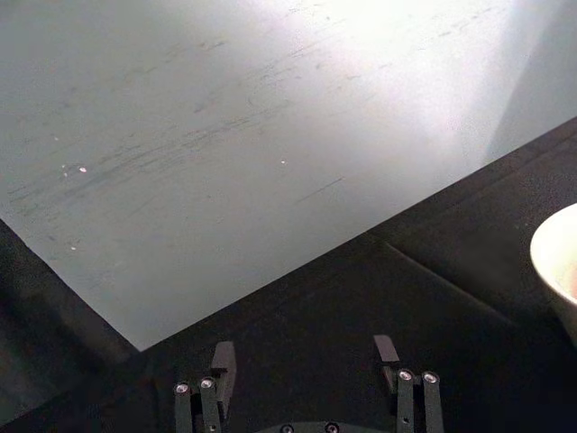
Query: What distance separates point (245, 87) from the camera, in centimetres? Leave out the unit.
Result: 63.0
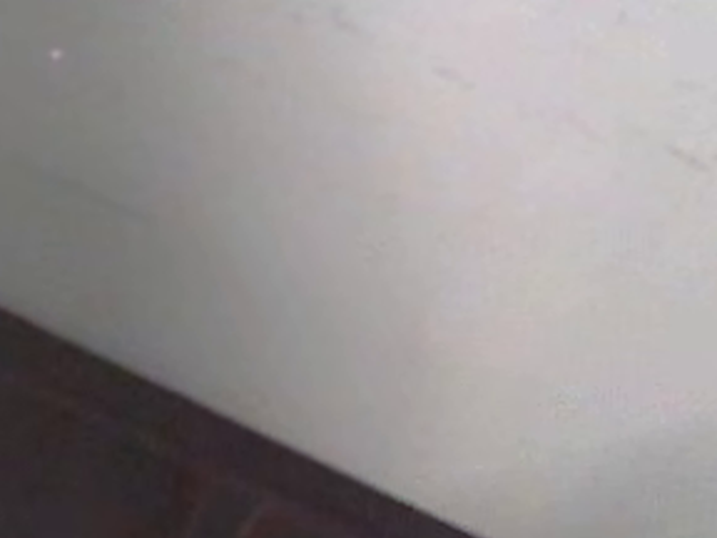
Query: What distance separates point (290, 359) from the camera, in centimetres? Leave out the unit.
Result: 73.9
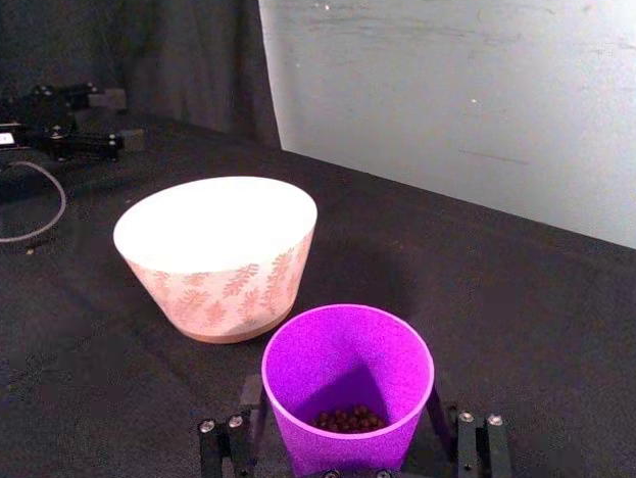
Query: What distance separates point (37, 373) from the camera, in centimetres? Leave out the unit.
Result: 25.5
